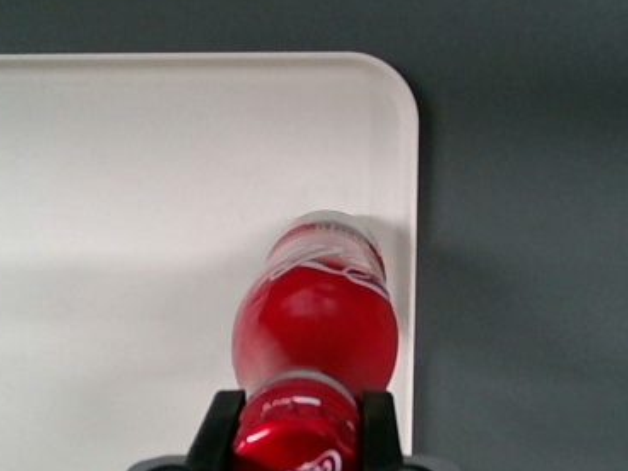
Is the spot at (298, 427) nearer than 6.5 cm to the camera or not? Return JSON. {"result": false}
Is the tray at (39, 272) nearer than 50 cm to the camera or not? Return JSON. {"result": true}
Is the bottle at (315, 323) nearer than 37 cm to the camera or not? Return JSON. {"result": true}
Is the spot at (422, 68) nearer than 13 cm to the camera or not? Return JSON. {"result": false}
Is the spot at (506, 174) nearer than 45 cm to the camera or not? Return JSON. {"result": true}
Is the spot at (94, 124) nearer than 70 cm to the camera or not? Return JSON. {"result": true}
